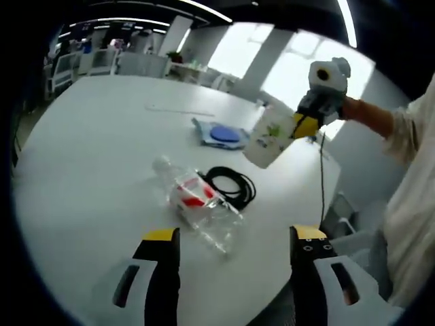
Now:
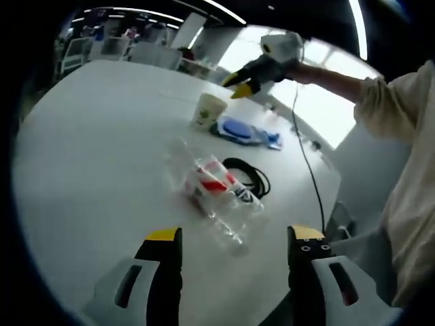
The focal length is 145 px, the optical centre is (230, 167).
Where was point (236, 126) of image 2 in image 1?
[223, 132]
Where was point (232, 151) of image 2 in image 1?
[218, 158]
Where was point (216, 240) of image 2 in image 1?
[202, 250]
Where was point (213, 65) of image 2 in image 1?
[203, 66]
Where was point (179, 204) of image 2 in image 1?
[166, 218]
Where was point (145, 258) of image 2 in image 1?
on the gripper
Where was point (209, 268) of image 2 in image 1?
[196, 275]
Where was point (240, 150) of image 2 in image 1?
[227, 156]
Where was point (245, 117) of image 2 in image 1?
[235, 118]
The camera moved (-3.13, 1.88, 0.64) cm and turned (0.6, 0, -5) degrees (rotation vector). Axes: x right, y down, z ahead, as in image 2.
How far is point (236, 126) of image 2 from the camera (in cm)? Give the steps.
Same point in image 1: (223, 132)
Lens distortion: small
Corrected for the turn = (223, 132) rotated by (-0.6, 0, 5) degrees = (226, 133)
Shift in x = 226 - 236 = -10 px
Pixels from centre = 226 - 230 = -4 px
Depth = (focal length · move right - pixels from centre · move ahead) / shift = (145 · (-3.13) - (-4) · 0.64) / (-10) = (-453.85 - (-2.56)) / (-10) = -451.29 / (-10) = 45.1 cm
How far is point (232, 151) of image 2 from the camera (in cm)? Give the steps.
Same point in image 1: (218, 158)
Lens distortion: small
Corrected for the turn = (218, 158) rotated by (-0.6, 0, 5) degrees = (219, 159)
Shift in x = 219 - 232 = -13 px
Pixels from centre = 219 - 230 = -11 px
Depth = (focal length · move right - pixels from centre · move ahead) / shift = (145 · (-3.13) - (-11) · 0.64) / (-13) = (-453.85 - (-7.04)) / (-13) = -446.81 / (-13) = 34.4 cm
